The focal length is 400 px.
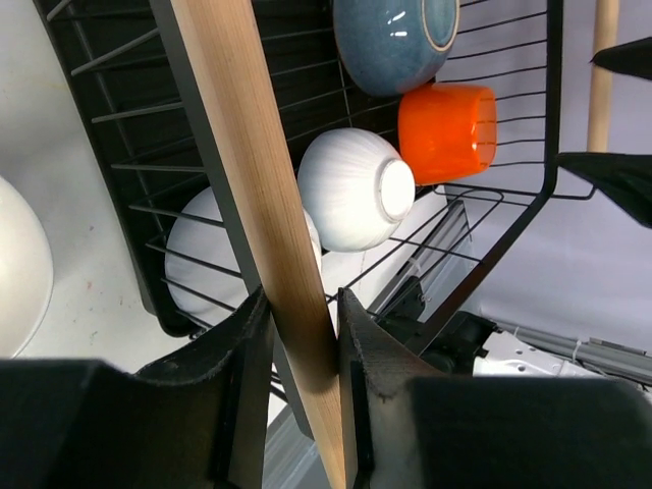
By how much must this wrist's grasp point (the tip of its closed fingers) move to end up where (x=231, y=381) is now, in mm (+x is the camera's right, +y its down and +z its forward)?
(-11, 7, -76)

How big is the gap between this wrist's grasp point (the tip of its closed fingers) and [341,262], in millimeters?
344

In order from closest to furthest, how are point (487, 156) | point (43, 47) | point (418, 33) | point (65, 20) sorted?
point (65, 20) → point (43, 47) → point (418, 33) → point (487, 156)

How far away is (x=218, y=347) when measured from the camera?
0.09 m

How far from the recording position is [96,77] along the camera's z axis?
0.800 ft

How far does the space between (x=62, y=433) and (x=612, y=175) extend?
0.32 metres

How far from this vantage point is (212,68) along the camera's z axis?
0.10 metres

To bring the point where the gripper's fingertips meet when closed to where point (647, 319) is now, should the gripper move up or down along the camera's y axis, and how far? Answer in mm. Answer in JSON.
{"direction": "down", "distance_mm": 98}

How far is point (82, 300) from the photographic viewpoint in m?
0.28

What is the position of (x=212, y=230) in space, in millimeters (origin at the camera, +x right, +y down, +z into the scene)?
(-67, -10, 239)

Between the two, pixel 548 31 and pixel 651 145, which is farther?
pixel 651 145

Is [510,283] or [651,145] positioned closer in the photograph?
[651,145]

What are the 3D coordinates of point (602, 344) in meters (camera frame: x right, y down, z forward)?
(0.489, 0.172, 0.694)

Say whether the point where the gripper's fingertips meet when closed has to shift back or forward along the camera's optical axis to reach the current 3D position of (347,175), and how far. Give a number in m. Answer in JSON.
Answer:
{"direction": "forward", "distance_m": 0.172}

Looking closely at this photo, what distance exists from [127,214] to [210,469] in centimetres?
23.5

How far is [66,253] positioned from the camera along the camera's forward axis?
0.900 ft

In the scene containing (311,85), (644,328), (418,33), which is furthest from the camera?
(644,328)

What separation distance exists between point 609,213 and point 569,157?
0.39 meters

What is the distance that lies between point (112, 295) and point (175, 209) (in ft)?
0.27

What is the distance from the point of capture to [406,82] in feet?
1.25

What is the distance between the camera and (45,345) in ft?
0.89

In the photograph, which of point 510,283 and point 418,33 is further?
point 510,283

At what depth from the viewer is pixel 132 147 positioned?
266 millimetres

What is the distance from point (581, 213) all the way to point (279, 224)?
0.63 metres

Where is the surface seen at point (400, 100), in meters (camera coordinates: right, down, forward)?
(0.082, -0.158, 0.427)

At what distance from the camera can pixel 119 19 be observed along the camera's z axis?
25.1 centimetres
